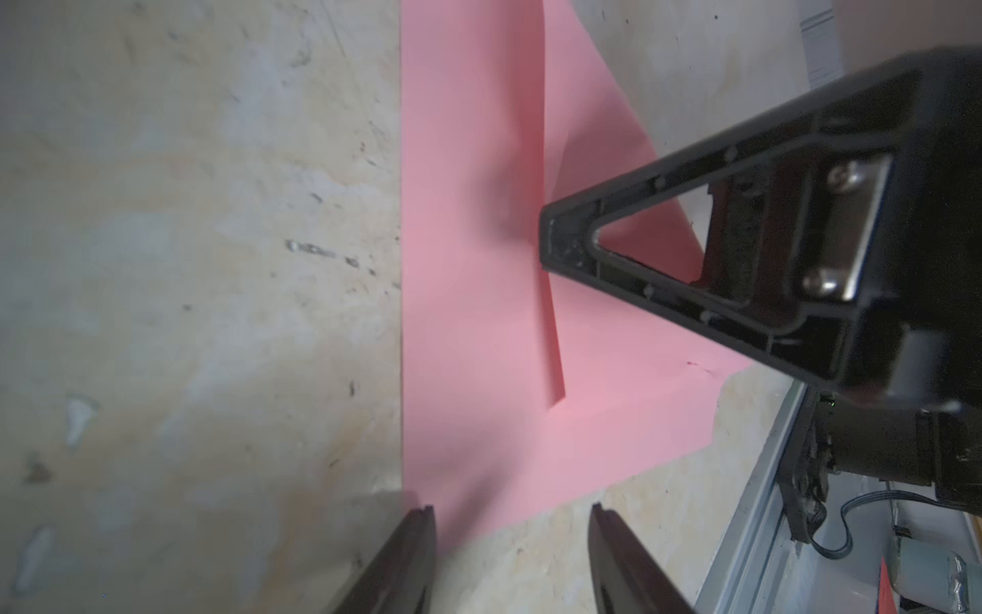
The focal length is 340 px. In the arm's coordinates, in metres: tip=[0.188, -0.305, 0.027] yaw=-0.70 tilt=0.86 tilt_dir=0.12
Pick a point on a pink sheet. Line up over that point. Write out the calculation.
Pink sheet: pixel (560, 391)
Going straight down, the gripper lands at: (471, 501)
Gap right in the picture ~ 0.037 m
Gap up in the picture ~ 0.030 m
Picture right, in the arm's axes = (cos(yaw), sin(yaw)) = (cos(-0.70), sin(-0.70)) = (0.765, -0.644)
Picture up, in the arm's axes = (-sin(yaw), cos(yaw)) = (0.644, 0.765)
Move = gap right * picture right + gap up * picture up = 0.037 * (0.765, -0.644) + 0.030 * (0.644, 0.765) = (0.048, -0.001) m
New position = tip + move = (0.188, -0.305) + (0.048, -0.001) = (0.236, -0.306) m
Distance to move = sqrt(0.048**2 + (-0.001)**2) = 0.048 m
Lined up to begin with (within 0.02 m)? 0.048 >= 0.02, so no
